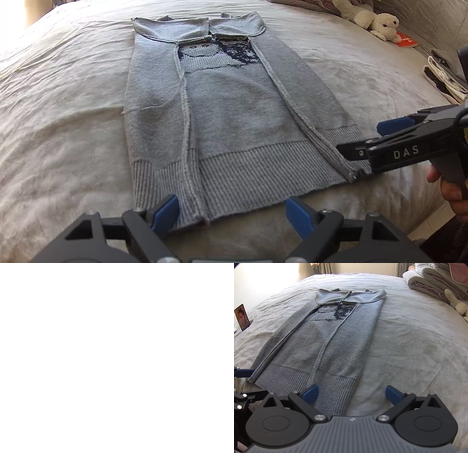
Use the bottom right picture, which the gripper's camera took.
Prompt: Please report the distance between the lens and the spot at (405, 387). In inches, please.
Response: Approximately 6.2 in.

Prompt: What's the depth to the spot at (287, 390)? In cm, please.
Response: Approximately 15.2 cm.

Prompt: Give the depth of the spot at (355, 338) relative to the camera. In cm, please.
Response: Approximately 22.0 cm.

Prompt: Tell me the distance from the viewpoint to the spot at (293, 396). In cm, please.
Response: Approximately 7.8 cm.

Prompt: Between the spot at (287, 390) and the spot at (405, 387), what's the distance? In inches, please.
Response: Approximately 7.5 in.

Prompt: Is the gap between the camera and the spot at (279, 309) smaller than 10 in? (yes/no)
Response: No.

